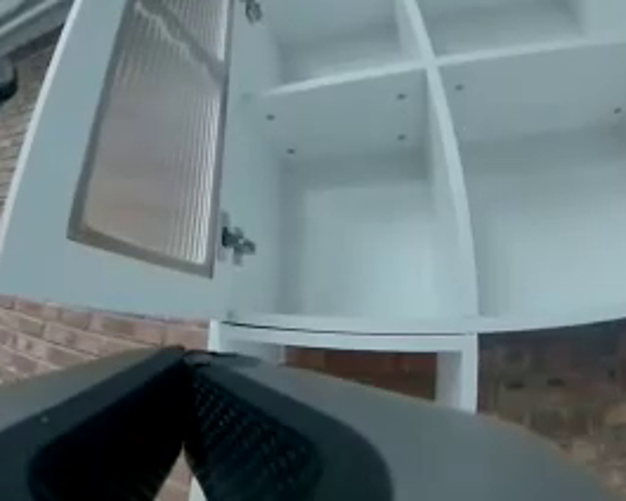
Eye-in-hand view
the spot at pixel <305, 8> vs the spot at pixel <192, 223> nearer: the spot at pixel <192, 223>
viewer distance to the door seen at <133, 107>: 27 cm
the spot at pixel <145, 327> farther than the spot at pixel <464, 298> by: 42 cm
